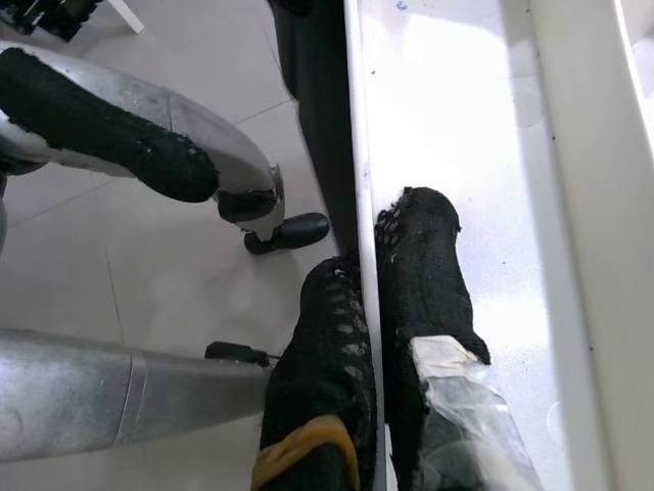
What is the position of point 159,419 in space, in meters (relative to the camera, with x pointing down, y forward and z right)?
(0.155, 0.348, -0.146)

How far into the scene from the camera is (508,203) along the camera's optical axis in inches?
5.40

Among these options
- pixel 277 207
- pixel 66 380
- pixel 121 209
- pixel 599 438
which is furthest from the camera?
pixel 121 209

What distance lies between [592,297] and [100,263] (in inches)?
37.54

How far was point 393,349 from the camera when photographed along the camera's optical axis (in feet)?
0.208

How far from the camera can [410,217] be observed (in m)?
0.079

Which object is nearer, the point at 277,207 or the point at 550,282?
the point at 550,282

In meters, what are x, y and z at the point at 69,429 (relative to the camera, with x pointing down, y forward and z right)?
(0.131, 0.279, -0.179)

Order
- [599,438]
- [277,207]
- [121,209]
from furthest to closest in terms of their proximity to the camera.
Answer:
1. [121,209]
2. [277,207]
3. [599,438]

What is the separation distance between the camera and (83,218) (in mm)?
913

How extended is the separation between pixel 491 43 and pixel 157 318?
32.93 inches

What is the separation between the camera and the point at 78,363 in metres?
0.292

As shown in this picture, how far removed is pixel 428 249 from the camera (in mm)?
72

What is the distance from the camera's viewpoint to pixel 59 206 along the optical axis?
3.033 feet

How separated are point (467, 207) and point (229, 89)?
86.6 cm

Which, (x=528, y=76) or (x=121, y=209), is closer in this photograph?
(x=528, y=76)

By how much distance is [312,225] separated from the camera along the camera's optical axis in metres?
0.791

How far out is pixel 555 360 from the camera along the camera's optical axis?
12.2 centimetres

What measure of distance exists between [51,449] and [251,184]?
31.1 cm

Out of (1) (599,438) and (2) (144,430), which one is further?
(2) (144,430)

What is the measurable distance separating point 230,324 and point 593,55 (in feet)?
2.571

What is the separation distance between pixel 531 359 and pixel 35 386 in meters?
0.293

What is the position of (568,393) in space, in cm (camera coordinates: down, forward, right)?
(4.5, 12.0, 6.9)
